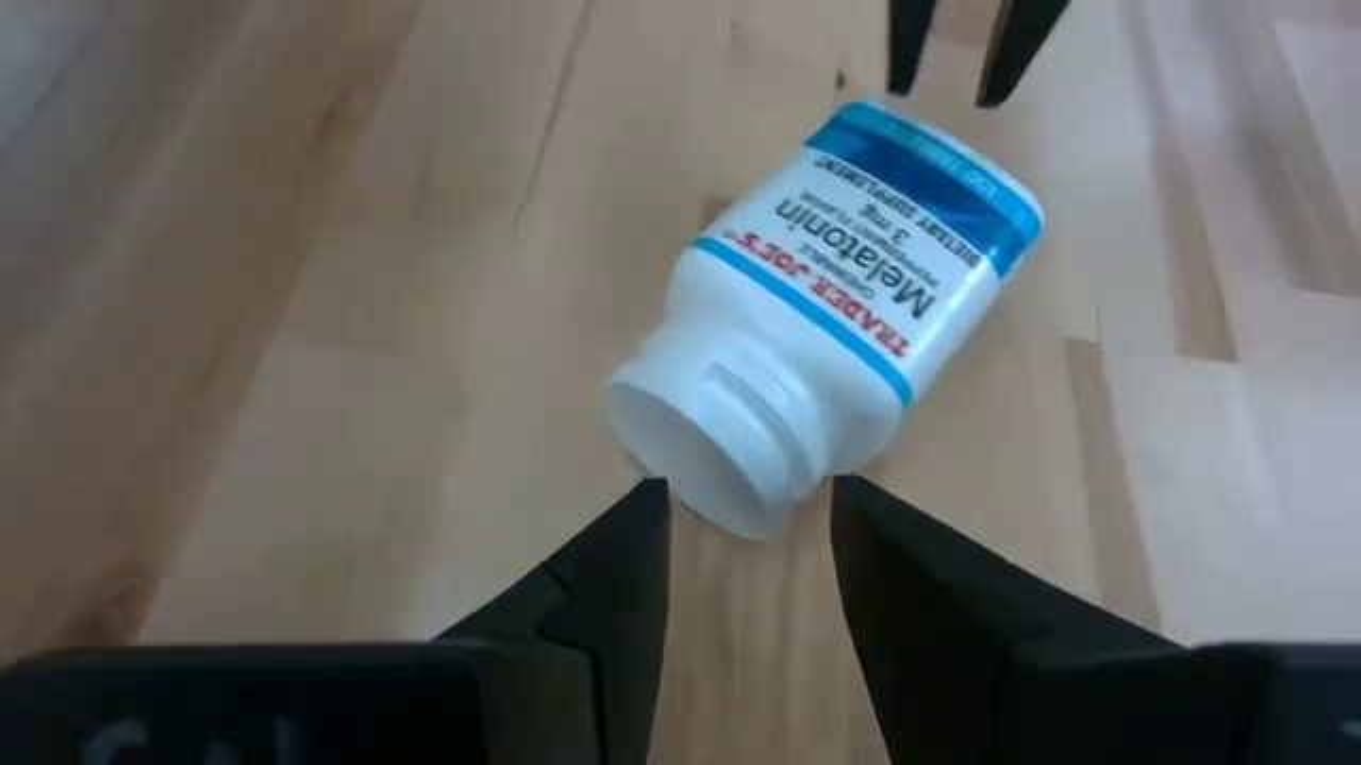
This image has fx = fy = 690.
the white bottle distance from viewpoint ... 0.117 metres
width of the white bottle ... 0.046 metres
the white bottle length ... 0.084 metres
